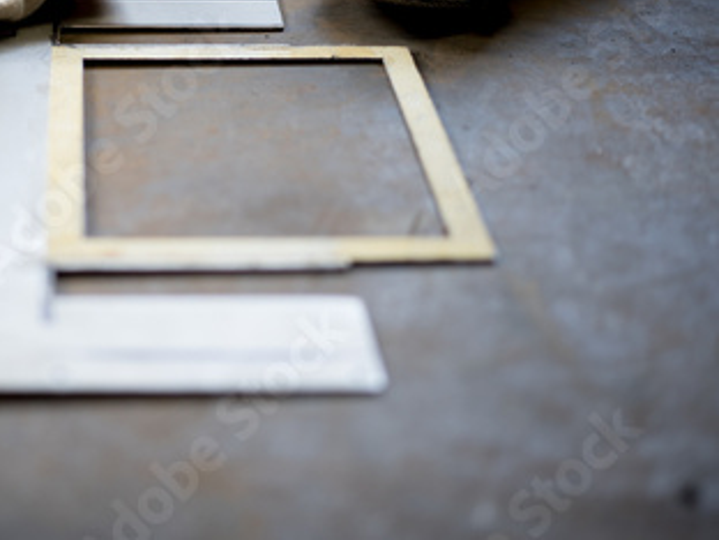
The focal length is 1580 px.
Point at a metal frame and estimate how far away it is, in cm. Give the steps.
Location: (256, 248)
Edge pixels: (49, 165), (468, 192)
Apparent size = √((468 − 49)² + (192 − 165)²) = 420 px
True size ≈ 17.3 cm
Distance = focal length × true size / apparent size = 1580 × 17.3 / 420 = 65.1 cm
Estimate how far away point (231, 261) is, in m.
0.640
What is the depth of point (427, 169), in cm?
69.5
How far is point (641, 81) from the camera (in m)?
0.769
